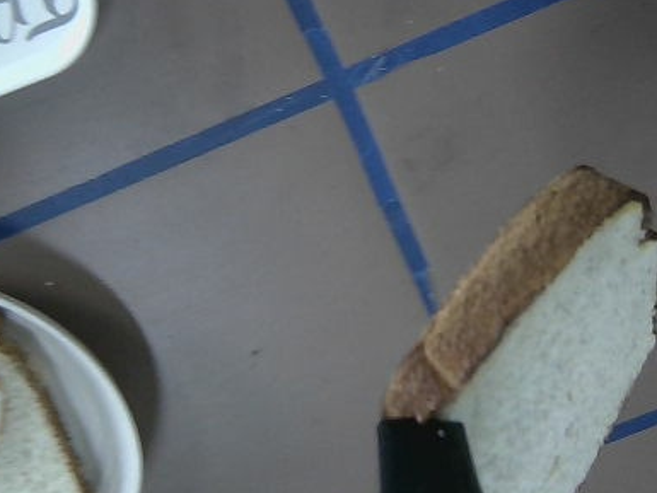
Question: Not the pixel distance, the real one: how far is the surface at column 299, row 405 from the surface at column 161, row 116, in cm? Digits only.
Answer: 16.6

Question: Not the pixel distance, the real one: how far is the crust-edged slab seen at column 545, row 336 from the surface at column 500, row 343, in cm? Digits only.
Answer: 1.5

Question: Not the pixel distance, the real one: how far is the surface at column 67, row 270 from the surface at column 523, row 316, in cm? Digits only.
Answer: 27.1

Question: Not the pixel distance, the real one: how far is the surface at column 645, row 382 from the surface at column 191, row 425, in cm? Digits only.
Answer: 23.9

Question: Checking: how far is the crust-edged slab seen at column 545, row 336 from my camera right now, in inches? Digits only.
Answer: 6.7

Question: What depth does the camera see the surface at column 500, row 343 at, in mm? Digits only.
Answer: 161

